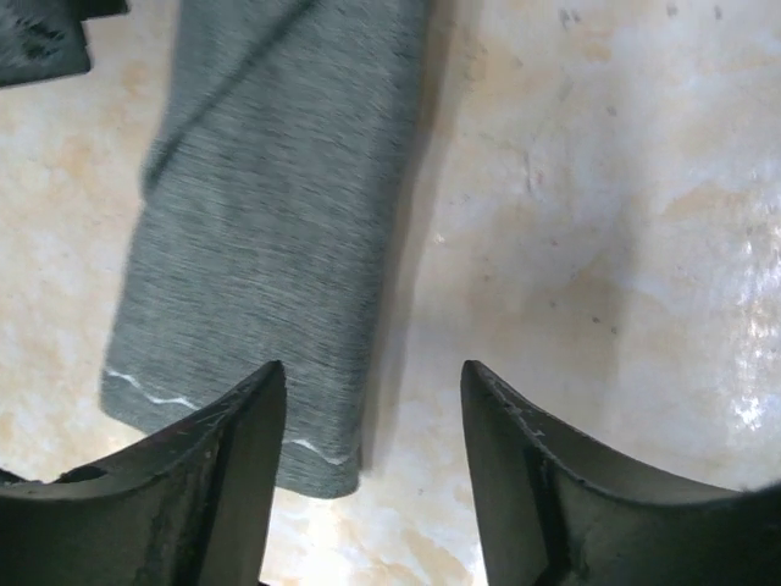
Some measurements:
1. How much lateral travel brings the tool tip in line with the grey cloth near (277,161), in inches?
Left 1.1in.
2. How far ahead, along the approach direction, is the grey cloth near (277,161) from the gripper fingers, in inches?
2.0in.
